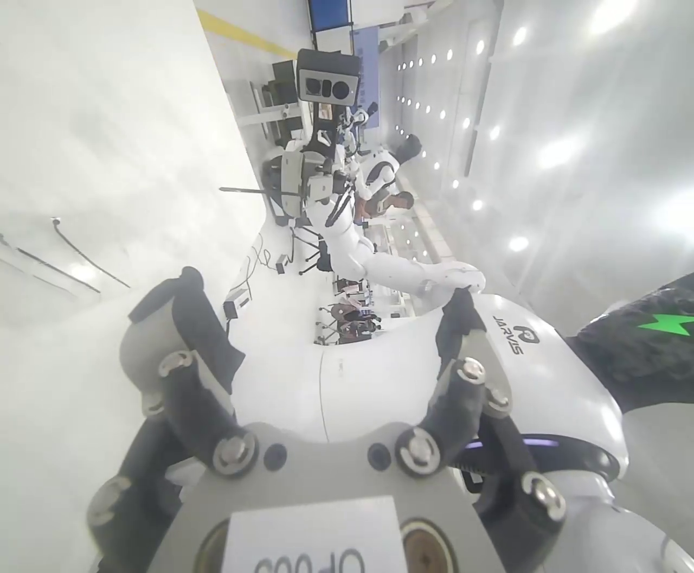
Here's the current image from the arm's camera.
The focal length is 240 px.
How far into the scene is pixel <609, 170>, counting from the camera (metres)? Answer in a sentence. I'd say 2.77 m.
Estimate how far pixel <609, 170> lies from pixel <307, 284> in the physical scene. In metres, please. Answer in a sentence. The distance is about 4.03 m.
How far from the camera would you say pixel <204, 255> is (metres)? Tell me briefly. 0.49 m from the camera.
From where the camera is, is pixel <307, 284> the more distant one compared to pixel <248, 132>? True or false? true
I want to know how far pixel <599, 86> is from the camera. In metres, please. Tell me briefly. About 2.77 m.
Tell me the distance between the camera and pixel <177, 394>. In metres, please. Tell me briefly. Roughly 0.07 m.
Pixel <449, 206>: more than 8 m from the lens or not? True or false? false
